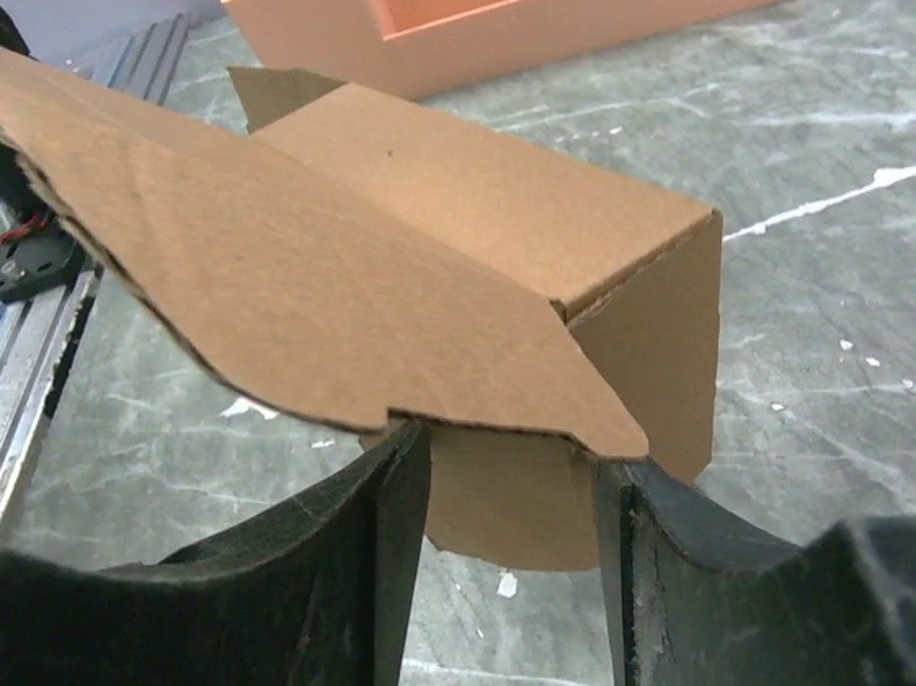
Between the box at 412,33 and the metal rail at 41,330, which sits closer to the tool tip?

the box

